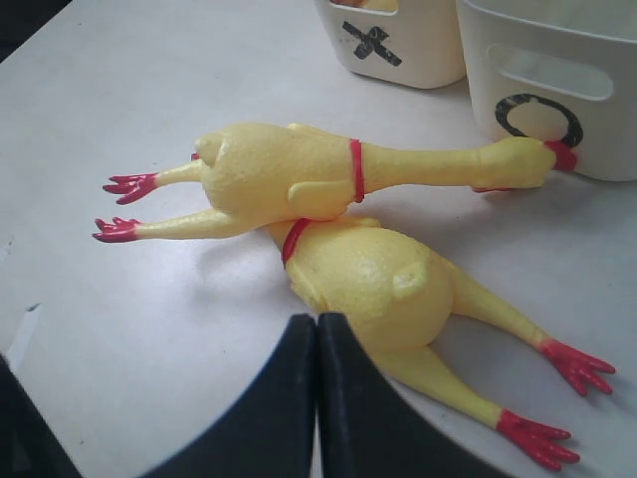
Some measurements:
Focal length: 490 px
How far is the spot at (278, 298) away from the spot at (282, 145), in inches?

5.2

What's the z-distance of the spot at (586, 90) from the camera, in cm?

31.4

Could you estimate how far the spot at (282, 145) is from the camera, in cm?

35.1

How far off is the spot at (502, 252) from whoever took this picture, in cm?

36.9

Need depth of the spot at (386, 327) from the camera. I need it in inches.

12.2

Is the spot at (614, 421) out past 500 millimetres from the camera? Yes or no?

No.

